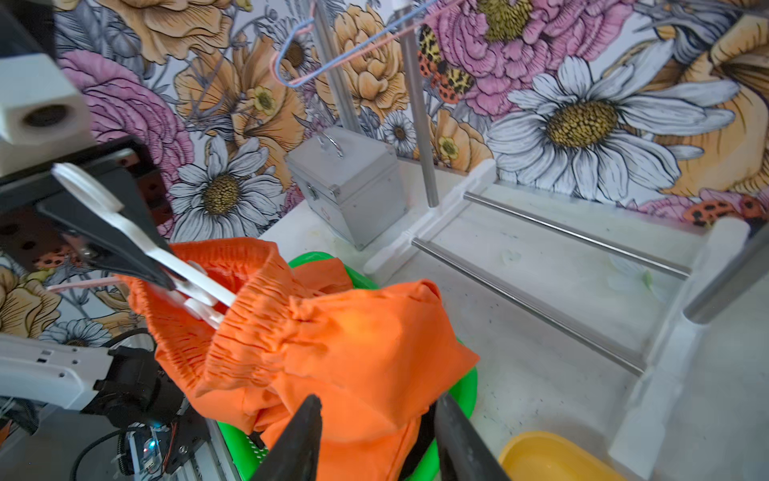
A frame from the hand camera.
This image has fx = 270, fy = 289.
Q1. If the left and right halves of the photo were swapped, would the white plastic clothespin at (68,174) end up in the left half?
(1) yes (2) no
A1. (2) no

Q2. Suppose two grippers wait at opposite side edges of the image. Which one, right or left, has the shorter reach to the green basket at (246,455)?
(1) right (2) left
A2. (2) left

